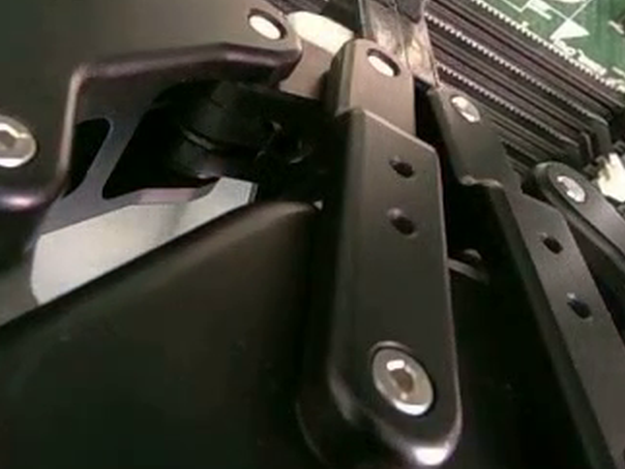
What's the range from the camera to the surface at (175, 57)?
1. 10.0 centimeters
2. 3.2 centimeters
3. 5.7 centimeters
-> 1
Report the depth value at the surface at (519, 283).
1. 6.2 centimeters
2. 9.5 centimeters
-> 2
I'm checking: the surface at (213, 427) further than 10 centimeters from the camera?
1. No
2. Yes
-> 1
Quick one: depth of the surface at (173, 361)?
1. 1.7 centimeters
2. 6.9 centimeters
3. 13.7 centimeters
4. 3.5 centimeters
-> 2
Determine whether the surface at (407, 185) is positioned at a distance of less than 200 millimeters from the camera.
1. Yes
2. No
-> 1
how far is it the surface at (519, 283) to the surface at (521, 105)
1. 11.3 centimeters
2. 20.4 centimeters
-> 1
